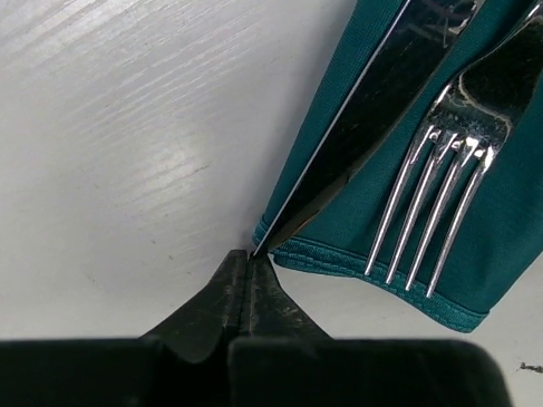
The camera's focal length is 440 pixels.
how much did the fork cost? Can't tell the fork's price from a photo.
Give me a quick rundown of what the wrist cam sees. A shiny metal knife and fork lie on a folded teal cloth on a scuffed white surface. The dark gripper comes in from the bottom edge, with its tips near the cloth's edge and the knife's point.
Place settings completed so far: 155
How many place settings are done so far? 155 place settings are done so far.
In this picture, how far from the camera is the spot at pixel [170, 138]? 131 mm.
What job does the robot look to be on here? Probably arranging a table setting
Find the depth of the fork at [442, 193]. 126 mm.
